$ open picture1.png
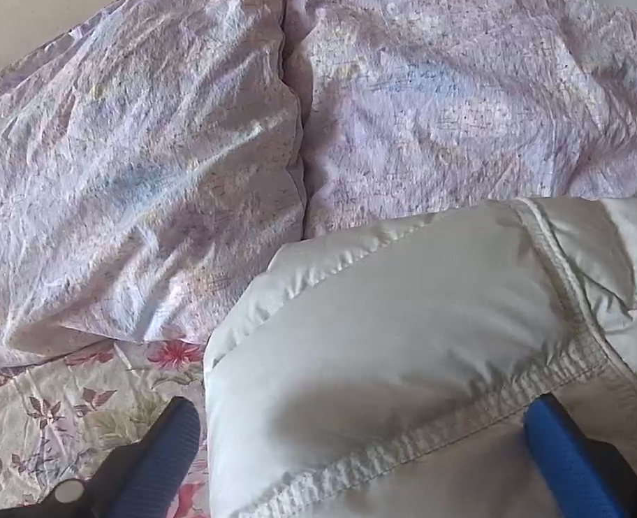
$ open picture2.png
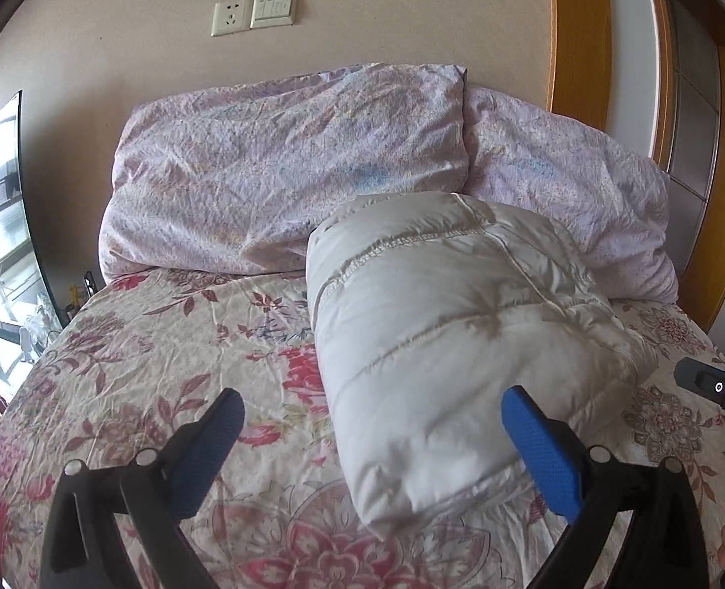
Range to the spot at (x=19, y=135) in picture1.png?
~33.3 cm
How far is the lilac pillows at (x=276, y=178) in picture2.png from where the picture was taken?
~40.4 cm
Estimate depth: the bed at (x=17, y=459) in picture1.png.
~26.2 cm
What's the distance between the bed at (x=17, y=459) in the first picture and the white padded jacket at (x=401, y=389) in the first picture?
~33.7 cm
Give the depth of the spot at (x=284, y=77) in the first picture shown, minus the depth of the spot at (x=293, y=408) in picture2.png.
13.6 cm
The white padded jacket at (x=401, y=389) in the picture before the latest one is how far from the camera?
~11.6 cm
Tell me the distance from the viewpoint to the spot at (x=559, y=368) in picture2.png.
~14.5 cm
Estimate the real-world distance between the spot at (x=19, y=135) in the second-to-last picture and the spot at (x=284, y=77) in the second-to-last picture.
~26.9 cm
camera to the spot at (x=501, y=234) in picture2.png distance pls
~25.8 cm
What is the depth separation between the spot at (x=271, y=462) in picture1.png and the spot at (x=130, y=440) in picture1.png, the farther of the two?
~16.5 cm
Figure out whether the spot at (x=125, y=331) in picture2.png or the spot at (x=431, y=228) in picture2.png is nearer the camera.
the spot at (x=431, y=228) in picture2.png
